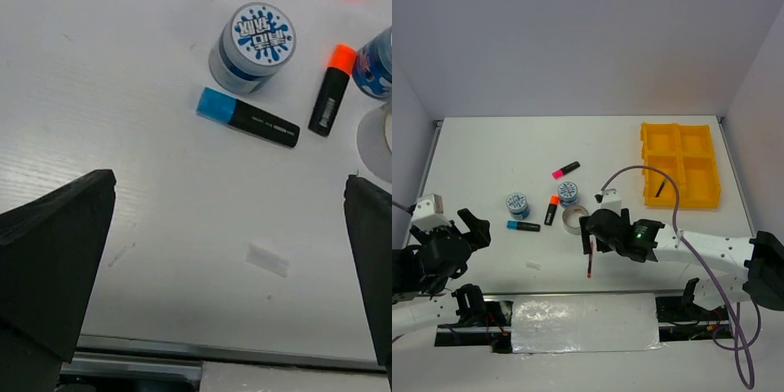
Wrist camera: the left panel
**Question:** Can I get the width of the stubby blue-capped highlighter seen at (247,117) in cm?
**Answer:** In reality, the stubby blue-capped highlighter seen at (247,117) is 2.5 centimetres wide.

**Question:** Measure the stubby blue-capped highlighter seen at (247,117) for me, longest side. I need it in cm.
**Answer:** The span of the stubby blue-capped highlighter seen at (247,117) along its longest direction is 10.4 centimetres.

